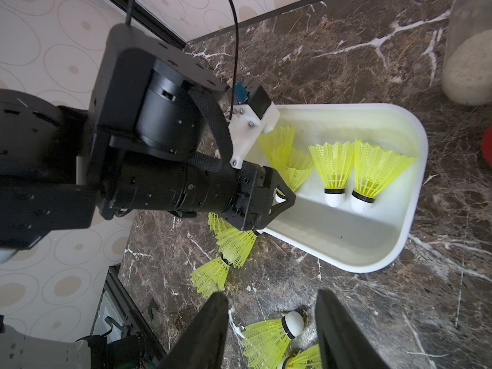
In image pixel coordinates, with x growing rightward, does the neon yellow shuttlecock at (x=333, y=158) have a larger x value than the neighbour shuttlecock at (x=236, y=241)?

yes

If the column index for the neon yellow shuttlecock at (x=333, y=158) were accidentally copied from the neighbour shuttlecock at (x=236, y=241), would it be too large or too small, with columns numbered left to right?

too small

